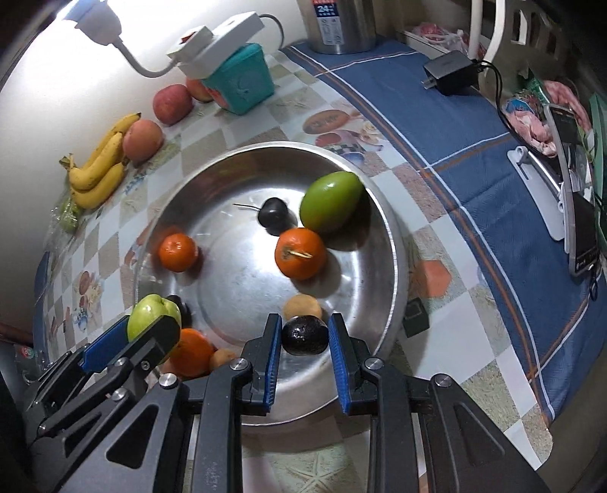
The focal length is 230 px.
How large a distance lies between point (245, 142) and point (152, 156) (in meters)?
0.192

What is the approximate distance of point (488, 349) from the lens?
0.417ft

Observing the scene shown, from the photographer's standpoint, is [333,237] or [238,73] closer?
[333,237]

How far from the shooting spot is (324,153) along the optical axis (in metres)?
0.171

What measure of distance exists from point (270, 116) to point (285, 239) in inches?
7.63

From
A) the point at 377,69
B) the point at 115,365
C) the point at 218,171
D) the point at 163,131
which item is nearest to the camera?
the point at 115,365

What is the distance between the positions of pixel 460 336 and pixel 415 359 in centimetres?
3.9

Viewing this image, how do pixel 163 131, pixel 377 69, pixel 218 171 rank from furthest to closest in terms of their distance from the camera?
pixel 163 131 → pixel 377 69 → pixel 218 171

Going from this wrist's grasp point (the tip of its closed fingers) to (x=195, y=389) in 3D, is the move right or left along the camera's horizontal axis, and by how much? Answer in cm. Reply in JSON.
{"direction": "left", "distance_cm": 3.9}

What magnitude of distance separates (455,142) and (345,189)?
0.158m

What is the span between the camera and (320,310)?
0.157 metres

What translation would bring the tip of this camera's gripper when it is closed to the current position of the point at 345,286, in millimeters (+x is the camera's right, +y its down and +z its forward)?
(31, -17, 41)

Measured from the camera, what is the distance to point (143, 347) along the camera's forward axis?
9.2 cm

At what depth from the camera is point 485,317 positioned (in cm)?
13.5

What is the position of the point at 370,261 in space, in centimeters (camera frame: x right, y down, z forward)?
(4.9, 0.0, 16.3)

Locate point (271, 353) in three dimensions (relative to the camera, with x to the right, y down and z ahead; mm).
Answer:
(-13, 37, 88)

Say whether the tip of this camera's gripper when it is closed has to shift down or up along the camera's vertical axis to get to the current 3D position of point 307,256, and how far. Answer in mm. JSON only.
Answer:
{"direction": "up", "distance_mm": 39}

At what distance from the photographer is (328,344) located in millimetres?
120

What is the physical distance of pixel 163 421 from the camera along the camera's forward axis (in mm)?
46

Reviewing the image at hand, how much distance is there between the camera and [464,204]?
6.48 inches

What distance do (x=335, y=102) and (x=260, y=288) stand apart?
0.759 ft

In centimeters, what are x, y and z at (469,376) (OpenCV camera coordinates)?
(12.7, 8.7, 12.6)

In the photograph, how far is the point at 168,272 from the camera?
0.686 feet

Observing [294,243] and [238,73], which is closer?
[294,243]

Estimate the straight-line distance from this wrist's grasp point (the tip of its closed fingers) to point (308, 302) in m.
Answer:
0.026

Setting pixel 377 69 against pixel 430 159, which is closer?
pixel 430 159

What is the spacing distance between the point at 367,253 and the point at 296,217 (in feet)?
0.225
